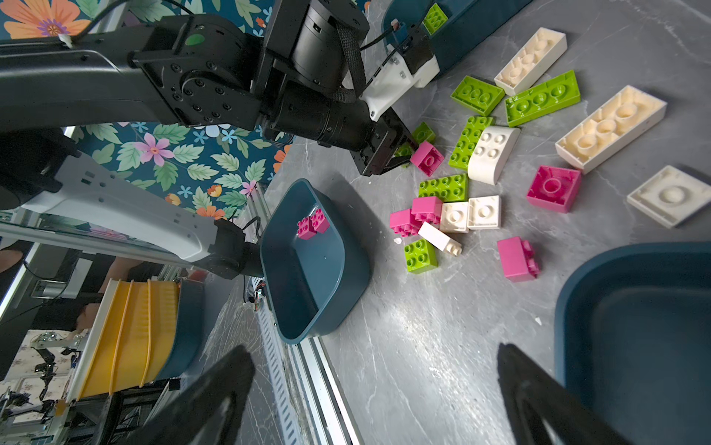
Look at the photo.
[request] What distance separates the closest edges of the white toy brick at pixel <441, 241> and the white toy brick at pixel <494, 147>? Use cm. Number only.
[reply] 6.8
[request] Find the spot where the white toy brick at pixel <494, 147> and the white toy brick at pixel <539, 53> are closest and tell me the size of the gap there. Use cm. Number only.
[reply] 3.5
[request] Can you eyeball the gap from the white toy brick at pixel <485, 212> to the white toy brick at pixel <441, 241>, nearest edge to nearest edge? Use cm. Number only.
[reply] 2.0
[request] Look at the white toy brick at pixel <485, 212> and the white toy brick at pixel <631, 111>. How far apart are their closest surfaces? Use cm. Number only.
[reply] 6.0
